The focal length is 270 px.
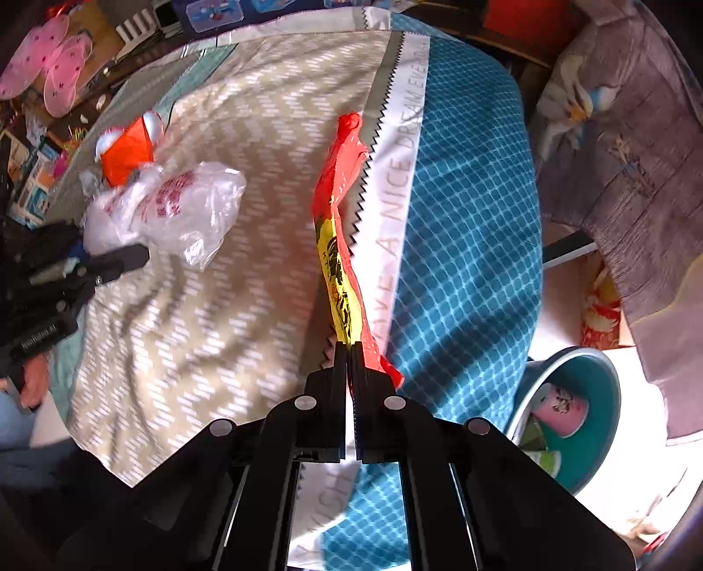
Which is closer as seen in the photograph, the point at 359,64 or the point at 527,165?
the point at 527,165

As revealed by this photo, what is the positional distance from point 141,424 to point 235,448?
0.725 ft

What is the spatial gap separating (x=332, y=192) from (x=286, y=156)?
0.456ft

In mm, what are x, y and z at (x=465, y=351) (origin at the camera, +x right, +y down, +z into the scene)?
(92, 52, 193)

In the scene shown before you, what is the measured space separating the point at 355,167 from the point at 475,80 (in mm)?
286

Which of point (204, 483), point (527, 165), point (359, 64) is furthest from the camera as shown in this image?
point (359, 64)

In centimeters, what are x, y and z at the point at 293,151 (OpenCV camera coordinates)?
(-5.3, -12.9, 23.6)

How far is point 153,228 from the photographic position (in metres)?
0.117

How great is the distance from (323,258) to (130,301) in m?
0.221

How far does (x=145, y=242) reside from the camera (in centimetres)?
12.6

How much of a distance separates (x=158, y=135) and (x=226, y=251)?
0.699 feet

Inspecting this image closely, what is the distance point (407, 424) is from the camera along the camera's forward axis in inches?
2.67

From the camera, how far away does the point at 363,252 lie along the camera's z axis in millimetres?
202

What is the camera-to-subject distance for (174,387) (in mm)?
185

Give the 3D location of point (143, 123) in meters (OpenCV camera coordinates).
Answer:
(-0.256, -0.200, 0.216)

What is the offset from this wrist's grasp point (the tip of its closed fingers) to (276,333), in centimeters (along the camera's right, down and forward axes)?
(-5.6, 0.0, 6.7)

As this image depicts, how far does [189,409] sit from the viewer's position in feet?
0.592

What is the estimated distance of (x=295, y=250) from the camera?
0.690ft

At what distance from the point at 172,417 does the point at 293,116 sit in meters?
0.317

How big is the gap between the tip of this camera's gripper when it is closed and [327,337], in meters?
0.062

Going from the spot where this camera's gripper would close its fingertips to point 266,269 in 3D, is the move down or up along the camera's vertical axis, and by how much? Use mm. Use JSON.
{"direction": "up", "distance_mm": 49}

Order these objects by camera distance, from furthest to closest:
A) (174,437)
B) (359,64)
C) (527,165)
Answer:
(359,64) → (527,165) → (174,437)

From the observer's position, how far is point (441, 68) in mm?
258

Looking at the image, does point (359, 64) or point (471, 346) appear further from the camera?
point (359, 64)

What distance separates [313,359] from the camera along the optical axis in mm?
187

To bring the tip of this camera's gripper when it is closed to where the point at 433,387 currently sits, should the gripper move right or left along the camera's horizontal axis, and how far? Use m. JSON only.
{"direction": "right", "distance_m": 0.061}

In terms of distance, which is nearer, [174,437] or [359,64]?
[174,437]
